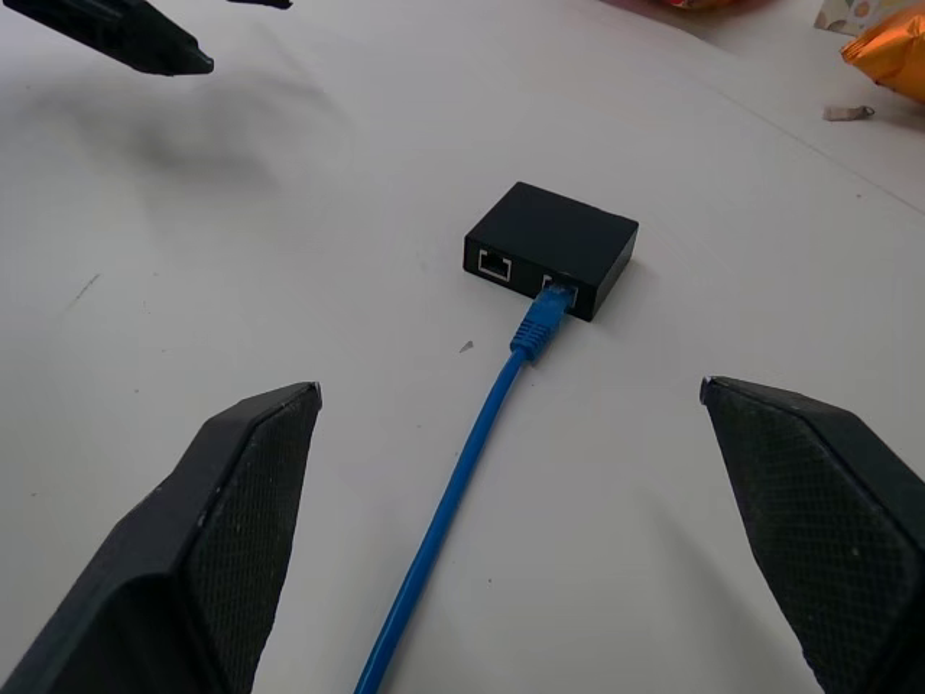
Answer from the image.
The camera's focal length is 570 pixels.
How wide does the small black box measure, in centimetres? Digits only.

5.6

